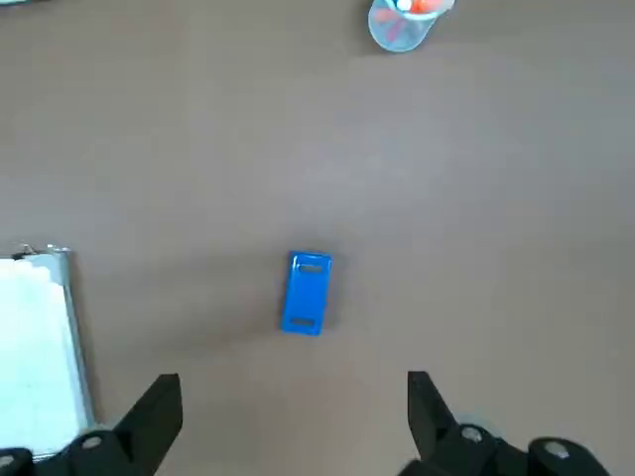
Query: Need depth of pixel (447, 301) from the camera.
Result: 0.54 m
Query: How far back from the lens is pixel (474, 365)?
Result: 0.55 m
Query: Not the pixel distance, the real one: how far is pixel (474, 365) from pixel (459, 115)?
Result: 0.35 m
Query: the depth at pixel (183, 298)?
Result: 0.54 m
Query: Pixel (17, 121) to pixel (243, 424), how far?
Result: 0.53 m
Query: Give me the depth of pixel (243, 424).
Result: 0.56 m
Query: Tell me how far into the scene pixel (459, 115) sits, measured from the camera.
Result: 0.52 m
